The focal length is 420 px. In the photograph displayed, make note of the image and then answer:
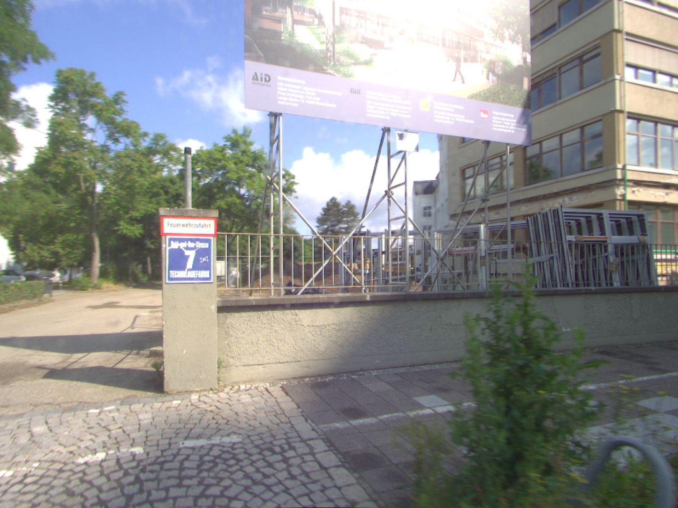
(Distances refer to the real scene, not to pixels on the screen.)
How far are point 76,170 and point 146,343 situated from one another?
71.4 ft

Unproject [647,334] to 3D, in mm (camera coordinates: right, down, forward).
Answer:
(5530, 1390, 7678)

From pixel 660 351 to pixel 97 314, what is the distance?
15721mm

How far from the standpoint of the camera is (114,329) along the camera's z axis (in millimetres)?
10340

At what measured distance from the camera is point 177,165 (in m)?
4.89

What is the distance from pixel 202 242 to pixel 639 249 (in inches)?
377

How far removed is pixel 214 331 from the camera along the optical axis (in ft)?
16.2

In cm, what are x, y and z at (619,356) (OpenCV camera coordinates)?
(449, 159, 685)

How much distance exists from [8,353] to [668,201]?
27.6 metres

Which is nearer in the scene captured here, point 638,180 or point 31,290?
point 31,290

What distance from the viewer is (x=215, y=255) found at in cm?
506

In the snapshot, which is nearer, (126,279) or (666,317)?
(666,317)

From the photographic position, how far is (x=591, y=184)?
2186 centimetres

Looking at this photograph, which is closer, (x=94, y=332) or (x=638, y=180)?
(x=94, y=332)

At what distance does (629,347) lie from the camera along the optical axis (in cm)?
750

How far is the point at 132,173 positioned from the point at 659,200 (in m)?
30.7

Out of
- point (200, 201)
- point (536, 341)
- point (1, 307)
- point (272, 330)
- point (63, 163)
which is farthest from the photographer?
point (200, 201)

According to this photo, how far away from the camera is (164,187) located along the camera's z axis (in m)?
41.3

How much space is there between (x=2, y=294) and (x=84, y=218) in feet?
45.3

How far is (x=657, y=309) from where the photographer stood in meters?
7.78

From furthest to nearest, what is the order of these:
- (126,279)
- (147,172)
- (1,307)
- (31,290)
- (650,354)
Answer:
(126,279)
(147,172)
(31,290)
(1,307)
(650,354)

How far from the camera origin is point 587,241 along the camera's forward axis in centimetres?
935

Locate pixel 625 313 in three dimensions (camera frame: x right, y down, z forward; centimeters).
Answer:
(500, 100, 747)
